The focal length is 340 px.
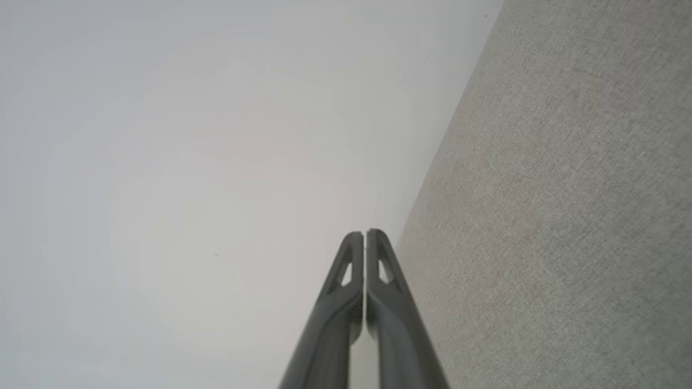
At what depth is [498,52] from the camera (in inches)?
12.30

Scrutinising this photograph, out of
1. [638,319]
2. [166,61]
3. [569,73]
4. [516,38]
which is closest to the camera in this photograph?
[638,319]

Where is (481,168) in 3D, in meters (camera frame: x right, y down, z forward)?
(0.119, -0.022, 0.290)

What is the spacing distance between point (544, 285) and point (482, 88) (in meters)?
0.214

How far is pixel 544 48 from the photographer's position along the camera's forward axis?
235mm

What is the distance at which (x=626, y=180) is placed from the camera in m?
0.153

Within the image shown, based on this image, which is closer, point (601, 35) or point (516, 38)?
point (601, 35)

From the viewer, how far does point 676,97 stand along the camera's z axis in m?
0.135

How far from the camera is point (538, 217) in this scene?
0.679 feet

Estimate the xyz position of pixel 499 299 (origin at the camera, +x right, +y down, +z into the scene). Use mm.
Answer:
(107, 73, 232)

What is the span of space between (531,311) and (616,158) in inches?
3.94

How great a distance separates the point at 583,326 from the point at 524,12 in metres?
0.255

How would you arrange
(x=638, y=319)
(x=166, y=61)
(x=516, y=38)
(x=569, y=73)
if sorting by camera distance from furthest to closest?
1. (x=166, y=61)
2. (x=516, y=38)
3. (x=569, y=73)
4. (x=638, y=319)

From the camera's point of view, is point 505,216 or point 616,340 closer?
point 616,340

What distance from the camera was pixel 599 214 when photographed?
16.5 centimetres

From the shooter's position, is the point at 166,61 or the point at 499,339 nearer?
the point at 499,339

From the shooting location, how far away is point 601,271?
16.0 cm

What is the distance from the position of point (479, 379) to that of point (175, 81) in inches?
18.13

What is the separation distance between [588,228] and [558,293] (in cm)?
4.1

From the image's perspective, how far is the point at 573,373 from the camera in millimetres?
167

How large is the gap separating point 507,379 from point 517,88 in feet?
0.699

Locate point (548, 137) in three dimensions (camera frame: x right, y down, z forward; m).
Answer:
(0.132, -0.038, 0.212)

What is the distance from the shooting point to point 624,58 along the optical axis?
0.538 ft
